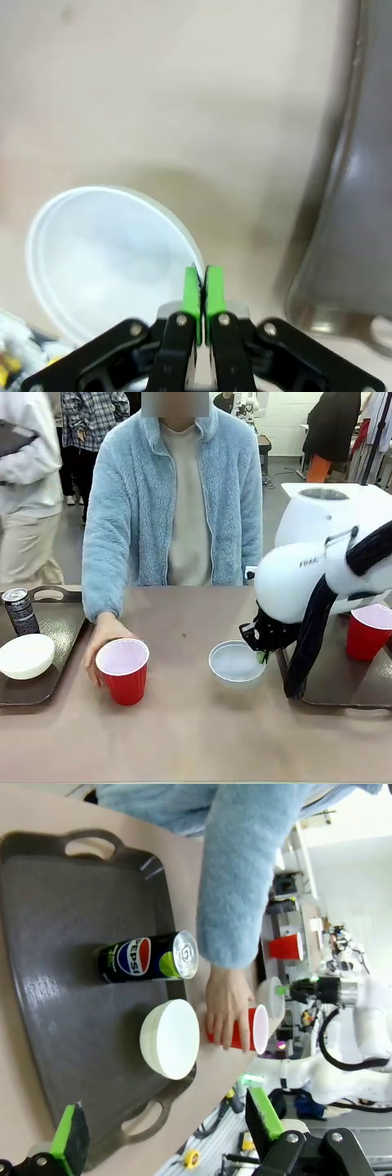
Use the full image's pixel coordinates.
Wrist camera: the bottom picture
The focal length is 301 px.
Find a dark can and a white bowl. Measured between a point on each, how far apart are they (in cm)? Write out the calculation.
Dark can: pixel (145, 956), depth ≈ 31.4 cm
White bowl: pixel (171, 1038), depth ≈ 39.8 cm
Difference in the image plane ≈ 10.7 cm
Depth difference = 39.8 - 31.4 = 8.4 cm
Distance = √(difference in the image plane² + depth difference²) = √(10.7² + 8.4²) = 13.6 cm
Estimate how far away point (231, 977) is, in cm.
51.3
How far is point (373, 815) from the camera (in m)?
2.578
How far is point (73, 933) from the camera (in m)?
0.341
